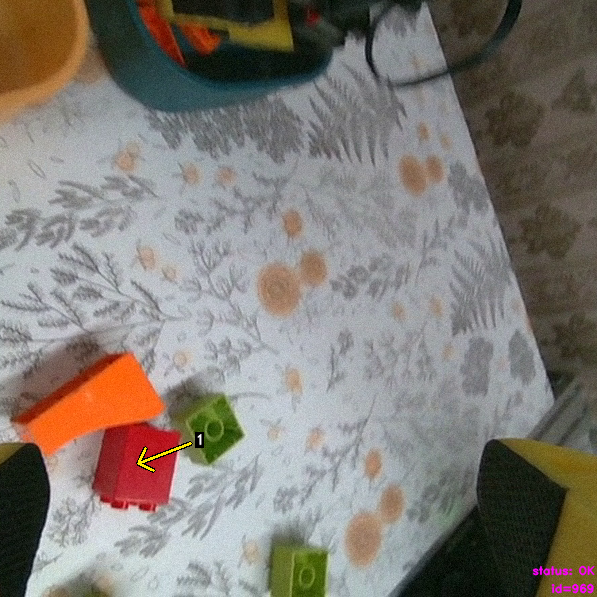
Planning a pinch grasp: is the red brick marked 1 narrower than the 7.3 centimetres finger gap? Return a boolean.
true
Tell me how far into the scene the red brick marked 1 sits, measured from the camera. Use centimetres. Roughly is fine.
27 centimetres or so.
